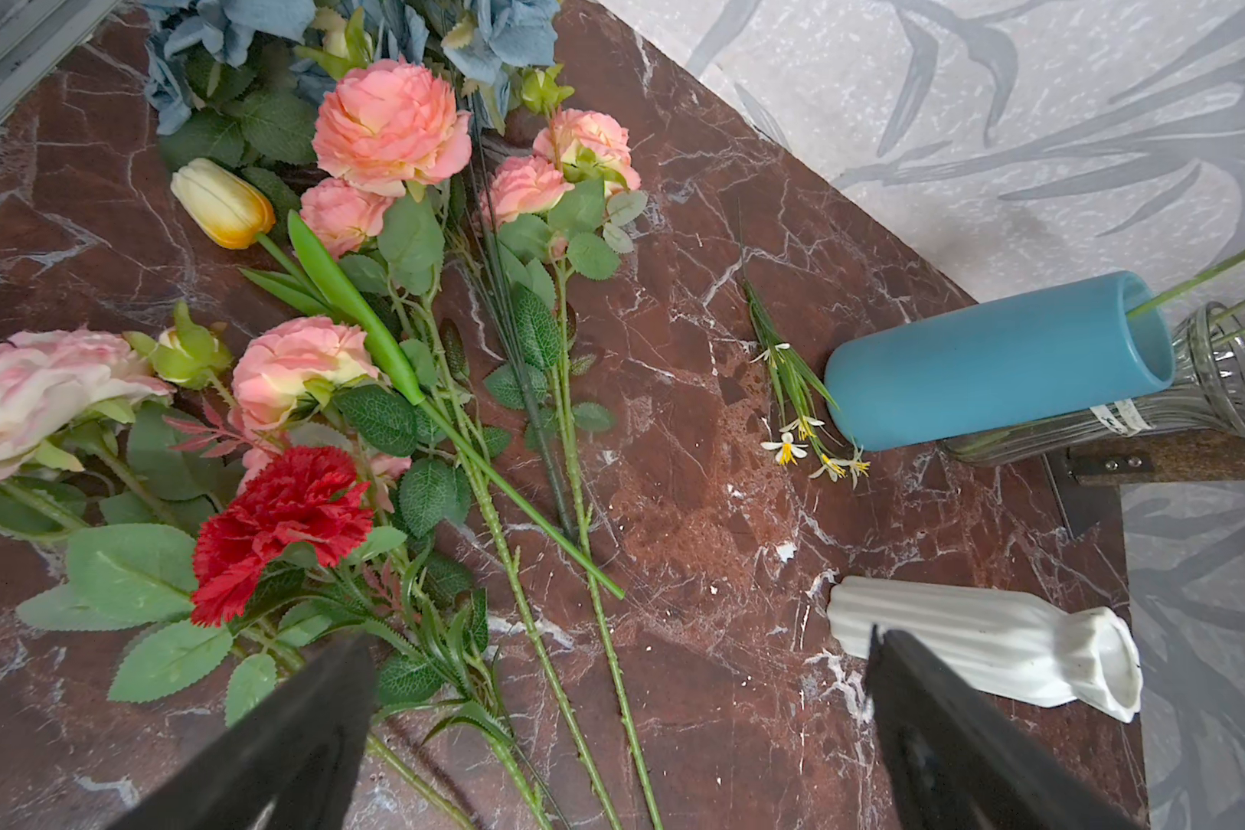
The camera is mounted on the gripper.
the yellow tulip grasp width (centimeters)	3
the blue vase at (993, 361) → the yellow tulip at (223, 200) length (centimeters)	48
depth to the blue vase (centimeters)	36
